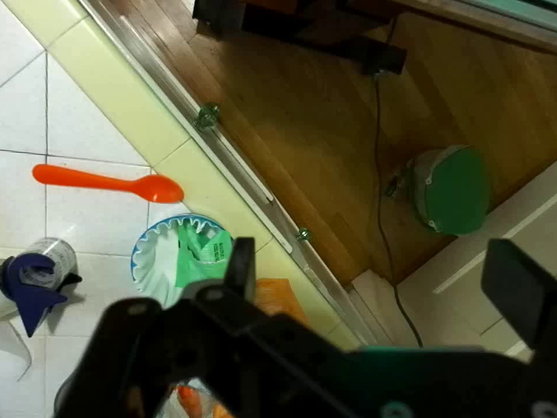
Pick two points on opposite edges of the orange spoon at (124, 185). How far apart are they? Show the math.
Real span ≈ 15.6 cm
Edge pixels: (34, 177), (182, 191)
Span in pixels = √((182 - 34)² + (191 - 177)²) = 149 px
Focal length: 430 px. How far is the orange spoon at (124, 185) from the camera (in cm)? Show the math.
Depth = focal length × real span / span in pixels = 430 × 15.6 / 149 = 45.0 cm
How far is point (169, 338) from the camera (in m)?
0.110
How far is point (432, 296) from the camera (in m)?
1.496
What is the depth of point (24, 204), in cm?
46.8
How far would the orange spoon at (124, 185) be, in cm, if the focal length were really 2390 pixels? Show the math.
Depth = focal length × real span / span in pixels = 2390 × 15.6 / 149 = 250.2 cm
